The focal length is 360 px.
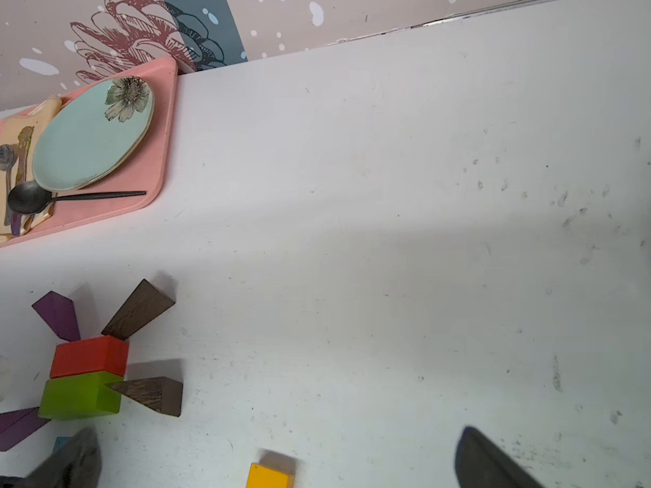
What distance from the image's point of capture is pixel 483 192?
328 millimetres

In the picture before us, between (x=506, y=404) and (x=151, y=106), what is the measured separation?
1.582 ft

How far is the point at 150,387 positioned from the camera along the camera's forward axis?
27.1 centimetres

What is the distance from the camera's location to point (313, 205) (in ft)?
1.171

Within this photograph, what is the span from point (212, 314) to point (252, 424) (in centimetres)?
9.9

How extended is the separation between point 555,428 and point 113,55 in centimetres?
67.4

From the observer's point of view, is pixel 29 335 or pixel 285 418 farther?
pixel 29 335

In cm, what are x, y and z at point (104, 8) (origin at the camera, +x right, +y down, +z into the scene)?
(-31.5, -31.3, 46.5)

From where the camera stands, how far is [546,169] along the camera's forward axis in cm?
32.8

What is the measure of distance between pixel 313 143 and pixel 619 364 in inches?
11.81

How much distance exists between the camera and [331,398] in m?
0.273

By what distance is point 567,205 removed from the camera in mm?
310

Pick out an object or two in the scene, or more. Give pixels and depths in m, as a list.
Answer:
- pinwheel (88,376): 0.285 m

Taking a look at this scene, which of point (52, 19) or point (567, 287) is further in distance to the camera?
point (52, 19)

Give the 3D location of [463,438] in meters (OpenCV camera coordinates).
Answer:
(0.035, 0.048, 0.100)

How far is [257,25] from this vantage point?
481 millimetres

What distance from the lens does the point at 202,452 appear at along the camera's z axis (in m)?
0.270

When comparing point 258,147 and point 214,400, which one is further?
point 258,147
